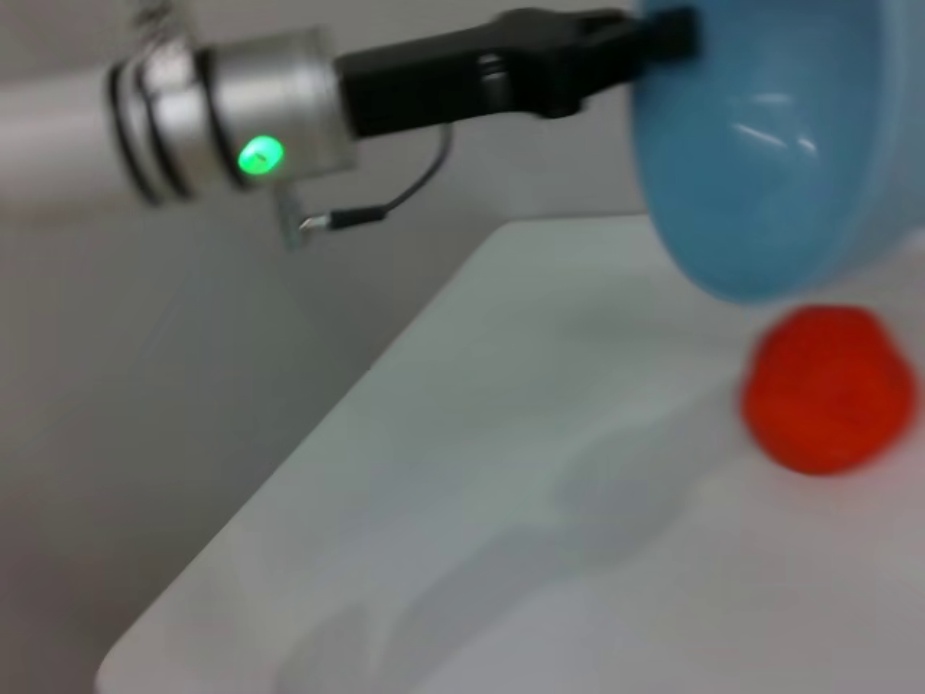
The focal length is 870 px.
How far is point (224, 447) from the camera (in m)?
1.211
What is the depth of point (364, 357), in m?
1.250
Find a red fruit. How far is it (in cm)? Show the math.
Pixel: (830, 398)
Endpoints: (756, 437), (893, 345)
Size in the image = sqrt((893 - 756)^2 + (437 - 345)^2) = 165 px
Actual size: about 7.5 cm
Depth = focal length * actual size / size in the image = 870 * 7.5 / 165 = 39.5 cm
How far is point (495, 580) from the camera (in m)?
0.521
